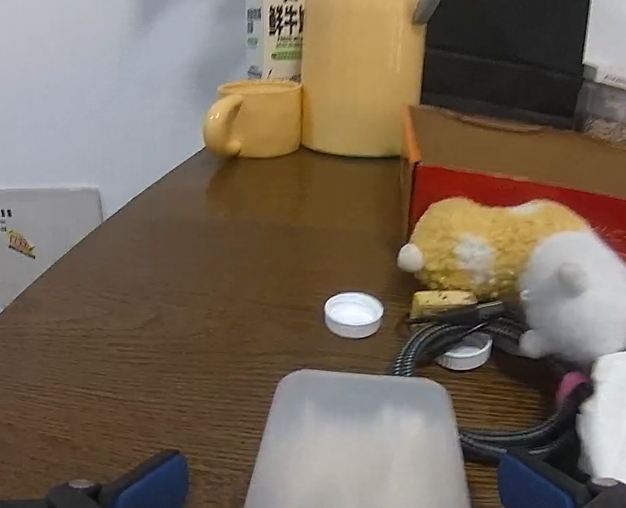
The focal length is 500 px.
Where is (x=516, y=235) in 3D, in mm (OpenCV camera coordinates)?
(101, -11, 236)

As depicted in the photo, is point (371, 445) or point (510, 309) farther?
point (510, 309)

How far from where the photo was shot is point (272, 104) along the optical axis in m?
0.521

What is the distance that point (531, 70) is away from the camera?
59.3 cm

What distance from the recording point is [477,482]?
16.7 centimetres

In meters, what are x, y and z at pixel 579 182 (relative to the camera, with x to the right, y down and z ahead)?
(0.286, -0.087, 0.483)

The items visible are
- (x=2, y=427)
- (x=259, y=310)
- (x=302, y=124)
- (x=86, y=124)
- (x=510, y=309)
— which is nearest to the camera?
(x=2, y=427)

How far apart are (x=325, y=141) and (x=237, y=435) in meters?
0.415

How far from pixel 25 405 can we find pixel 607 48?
84.7 cm

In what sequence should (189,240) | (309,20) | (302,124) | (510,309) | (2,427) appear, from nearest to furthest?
1. (2,427)
2. (510,309)
3. (189,240)
4. (309,20)
5. (302,124)

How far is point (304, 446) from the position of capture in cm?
13.6

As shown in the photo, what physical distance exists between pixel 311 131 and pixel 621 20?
0.541 metres

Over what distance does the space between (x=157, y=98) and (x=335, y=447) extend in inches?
32.65

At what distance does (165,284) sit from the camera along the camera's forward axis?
0.297 metres

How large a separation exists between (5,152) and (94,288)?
2.904 ft

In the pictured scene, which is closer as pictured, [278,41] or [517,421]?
[517,421]

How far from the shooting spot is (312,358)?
0.236 metres

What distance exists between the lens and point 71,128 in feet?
2.926

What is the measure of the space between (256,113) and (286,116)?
0.114ft

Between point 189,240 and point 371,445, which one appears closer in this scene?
point 371,445

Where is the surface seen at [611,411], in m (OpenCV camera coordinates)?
(0.107, 0.053, 0.148)

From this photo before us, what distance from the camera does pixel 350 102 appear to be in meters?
0.523

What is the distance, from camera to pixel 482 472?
0.171m
